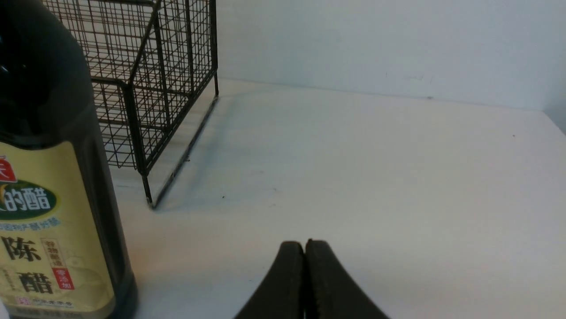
Can you tell how far pixel (253,198) is from the camera in centimetres? -> It's about 38.2 centimeters away.
Am I right that the squarish bottle @ (48,200) is closer to the camera than pixel (110,278), or not? (yes/no) -> yes
How far is the squarish bottle @ (48,200) located from pixel (138,43) in centimetres? -> That's roughly 42.8 centimeters.
I'm trying to figure out if pixel (76,47) or pixel (391,29) is closer to the camera. Which? -> Going with pixel (76,47).
Depth of pixel (138,43) from the viewer in centimetres? -> 55.9 centimeters or so.
Is pixel (229,81) in excess of 100 centimeters from the lens? (yes/no) -> no
From this vantage point, how far off is pixel (74,114) in centimetres? -> The depth is 18.0 centimeters.
